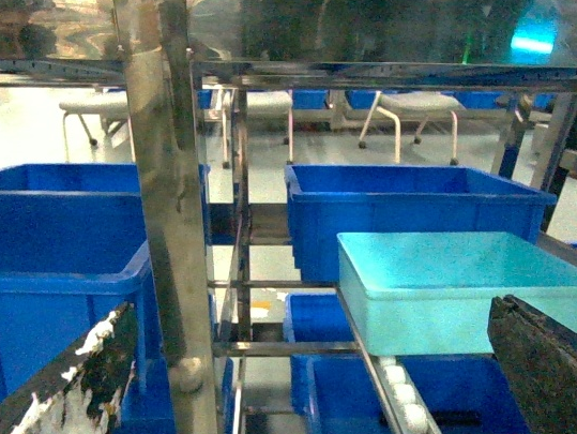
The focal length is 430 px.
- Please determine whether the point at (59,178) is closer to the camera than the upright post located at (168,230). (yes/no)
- no
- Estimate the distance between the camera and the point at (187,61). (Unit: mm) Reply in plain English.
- The point at (187,61) appears at a camera distance of 231 millimeters.
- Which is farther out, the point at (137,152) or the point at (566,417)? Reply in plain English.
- Of the two, the point at (137,152) and the point at (566,417), the farther is the point at (137,152).
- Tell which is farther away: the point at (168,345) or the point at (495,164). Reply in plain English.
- Looking at the point at (168,345) and the point at (495,164), the one further back is the point at (495,164).
